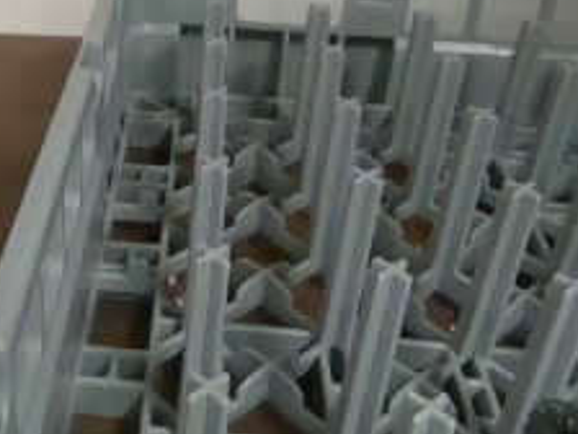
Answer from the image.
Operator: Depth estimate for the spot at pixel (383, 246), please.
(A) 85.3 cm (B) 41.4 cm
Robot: (B)
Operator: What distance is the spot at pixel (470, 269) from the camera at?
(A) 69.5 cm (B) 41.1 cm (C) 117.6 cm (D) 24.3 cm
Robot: (B)
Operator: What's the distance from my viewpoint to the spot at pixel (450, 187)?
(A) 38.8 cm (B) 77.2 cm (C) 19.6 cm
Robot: (A)
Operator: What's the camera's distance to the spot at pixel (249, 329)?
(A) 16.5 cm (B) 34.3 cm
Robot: (B)
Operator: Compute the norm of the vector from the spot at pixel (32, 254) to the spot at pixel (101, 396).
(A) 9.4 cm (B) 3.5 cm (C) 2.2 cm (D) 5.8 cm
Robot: (A)
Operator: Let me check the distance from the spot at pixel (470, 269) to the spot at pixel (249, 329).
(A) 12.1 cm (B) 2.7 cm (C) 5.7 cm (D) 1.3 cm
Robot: (A)
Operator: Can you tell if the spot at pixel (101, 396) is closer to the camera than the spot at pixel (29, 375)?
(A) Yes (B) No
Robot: (B)
